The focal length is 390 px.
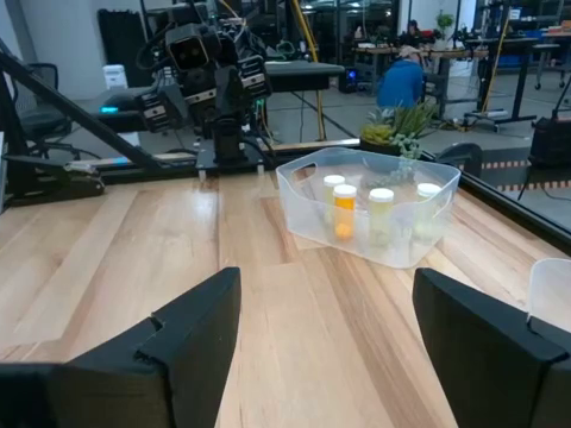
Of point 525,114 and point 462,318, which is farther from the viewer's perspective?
point 525,114

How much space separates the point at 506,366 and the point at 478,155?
2.278ft

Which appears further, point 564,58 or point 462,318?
point 564,58

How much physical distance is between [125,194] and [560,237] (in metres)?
0.64

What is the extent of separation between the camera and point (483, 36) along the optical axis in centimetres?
351.3

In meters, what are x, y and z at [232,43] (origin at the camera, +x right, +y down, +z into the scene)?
(-0.077, -0.249, 0.564)

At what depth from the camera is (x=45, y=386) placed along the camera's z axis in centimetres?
3.5

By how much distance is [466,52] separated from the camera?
344.9 centimetres

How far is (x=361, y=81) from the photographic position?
14.017 ft

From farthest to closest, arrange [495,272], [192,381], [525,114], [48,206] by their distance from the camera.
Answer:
[525,114], [48,206], [495,272], [192,381]

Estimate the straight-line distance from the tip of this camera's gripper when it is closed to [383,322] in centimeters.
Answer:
26.1

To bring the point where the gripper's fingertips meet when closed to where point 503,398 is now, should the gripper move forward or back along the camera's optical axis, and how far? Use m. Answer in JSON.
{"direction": "back", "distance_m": 0.042}

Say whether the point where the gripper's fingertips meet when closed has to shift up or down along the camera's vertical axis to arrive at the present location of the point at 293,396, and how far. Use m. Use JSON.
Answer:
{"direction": "down", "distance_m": 0.116}

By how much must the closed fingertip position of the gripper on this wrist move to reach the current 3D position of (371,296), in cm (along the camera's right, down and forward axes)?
(7.2, 6.3, 27.1)

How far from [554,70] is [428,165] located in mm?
4342

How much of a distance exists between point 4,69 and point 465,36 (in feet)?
13.28

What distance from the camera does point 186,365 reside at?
6.6 centimetres

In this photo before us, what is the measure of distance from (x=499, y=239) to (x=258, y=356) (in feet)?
1.07

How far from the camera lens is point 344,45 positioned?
4.17 metres

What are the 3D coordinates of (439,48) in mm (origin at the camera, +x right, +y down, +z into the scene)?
(1493, -1606, 3671)

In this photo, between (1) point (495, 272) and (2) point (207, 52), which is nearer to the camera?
(1) point (495, 272)

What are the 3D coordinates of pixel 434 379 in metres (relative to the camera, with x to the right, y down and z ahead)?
(0.113, 0.126, 0.286)

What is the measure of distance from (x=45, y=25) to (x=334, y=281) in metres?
4.64

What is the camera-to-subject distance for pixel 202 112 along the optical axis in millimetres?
561

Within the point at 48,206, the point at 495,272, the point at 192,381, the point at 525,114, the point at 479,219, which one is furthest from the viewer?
the point at 525,114

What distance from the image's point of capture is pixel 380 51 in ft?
12.74

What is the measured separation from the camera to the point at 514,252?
0.43 meters
